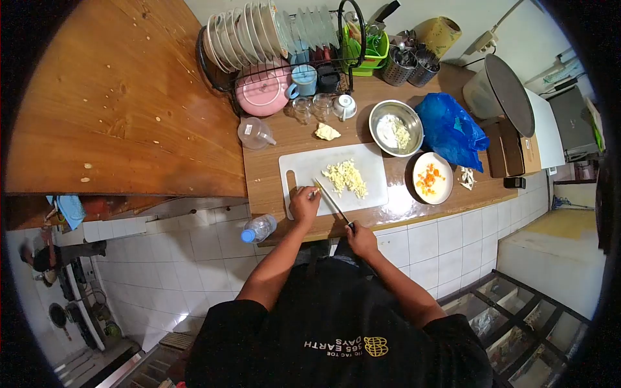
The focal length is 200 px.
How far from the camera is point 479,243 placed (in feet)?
4.37

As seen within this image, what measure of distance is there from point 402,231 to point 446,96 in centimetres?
110.4

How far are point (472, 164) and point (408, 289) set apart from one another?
490 mm

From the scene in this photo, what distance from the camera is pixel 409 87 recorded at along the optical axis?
2.114ft

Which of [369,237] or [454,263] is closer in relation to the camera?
[369,237]

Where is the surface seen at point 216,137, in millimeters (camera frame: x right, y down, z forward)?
(-264, -192, 506)

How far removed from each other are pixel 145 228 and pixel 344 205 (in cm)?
169.6

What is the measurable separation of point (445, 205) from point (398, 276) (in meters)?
0.42

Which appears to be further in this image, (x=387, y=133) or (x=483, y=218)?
(x=483, y=218)

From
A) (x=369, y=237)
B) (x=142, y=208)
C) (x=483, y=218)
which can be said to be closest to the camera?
(x=142, y=208)

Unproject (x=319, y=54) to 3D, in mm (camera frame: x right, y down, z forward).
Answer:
(42, -565, 597)

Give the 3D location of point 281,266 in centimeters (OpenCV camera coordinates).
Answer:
(-6.8, 15.4, 47.2)

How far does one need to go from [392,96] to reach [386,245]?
3.481ft

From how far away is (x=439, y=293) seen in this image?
53.57 inches

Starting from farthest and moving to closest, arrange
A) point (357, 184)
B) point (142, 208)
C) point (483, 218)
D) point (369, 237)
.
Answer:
point (483, 218), point (357, 184), point (369, 237), point (142, 208)

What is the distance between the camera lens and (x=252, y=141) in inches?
26.46

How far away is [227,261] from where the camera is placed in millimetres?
1451

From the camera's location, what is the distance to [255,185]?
27.39 inches

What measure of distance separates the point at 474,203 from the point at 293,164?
0.81 meters

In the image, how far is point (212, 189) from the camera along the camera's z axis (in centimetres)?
45.1

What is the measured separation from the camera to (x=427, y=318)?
1.052 ft

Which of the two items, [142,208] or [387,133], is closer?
[142,208]

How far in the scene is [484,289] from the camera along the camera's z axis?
1214mm
